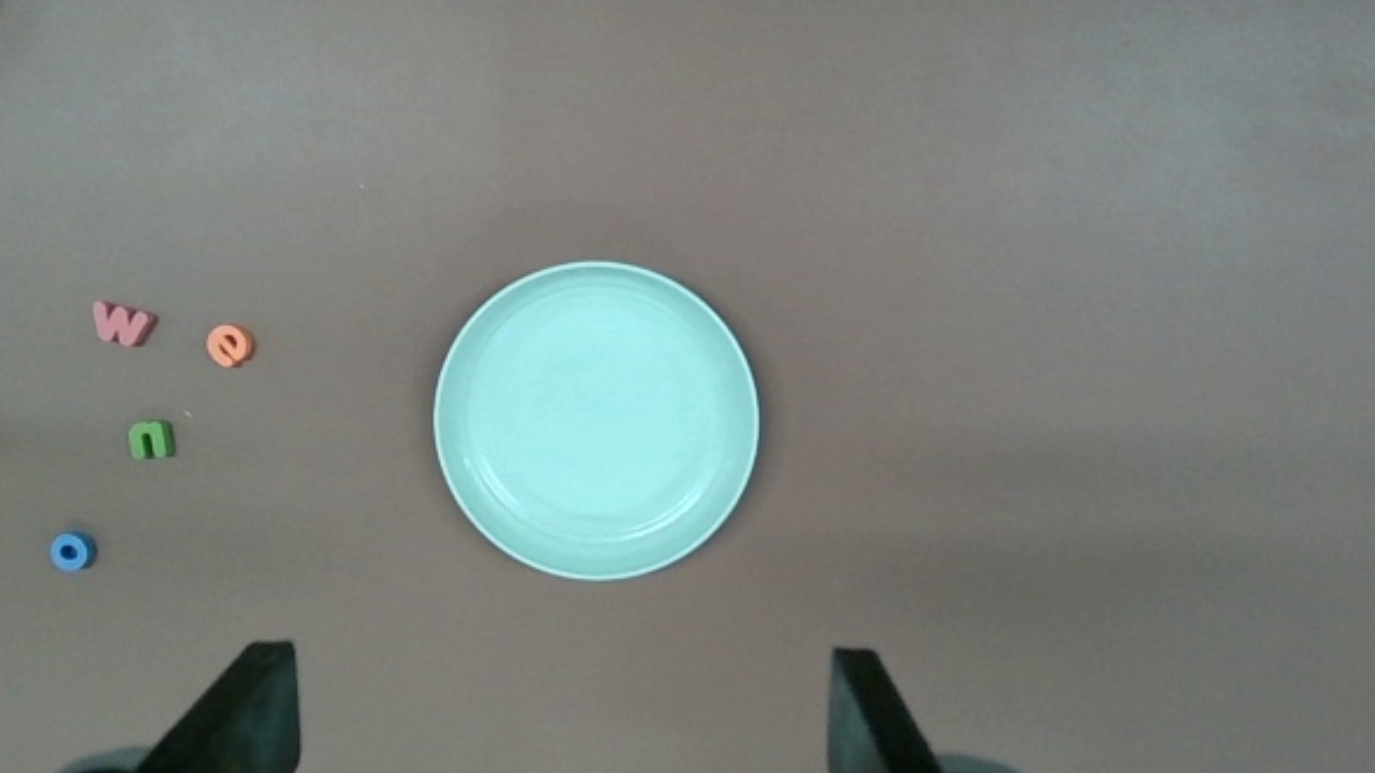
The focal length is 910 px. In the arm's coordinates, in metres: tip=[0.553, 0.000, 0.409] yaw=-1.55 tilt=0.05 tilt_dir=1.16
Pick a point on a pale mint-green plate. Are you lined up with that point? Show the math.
Pale mint-green plate: at (596, 418)
Where the gripper would land: (636, 371)
Offset right in the picture ≈ -0.026 m
Offset up in the picture ≈ -0.029 m
Picture right, in the arm's axes = (cos(yaw), sin(yaw)) = (cos(-1.55), sin(-1.55)) = (0.021, -1.000)
Picture up, in the arm's axes = (-sin(yaw), cos(yaw)) = (1.000, 0.021)
Move = offset right × picture right + offset up × picture up = -0.026 × (0.021, -1.000) + (-0.029) × (1.000, 0.021) = (-0.030, 0.025) m
Target = tip + move = (0.553, 0.000) + (-0.030, 0.025) = (0.523, 0.025) m
Length of the move = √((-0.030)² + 0.025²) = 0.039 m
Lined up (within 0.02 m)? 0.039 ≥ 0.02, so no
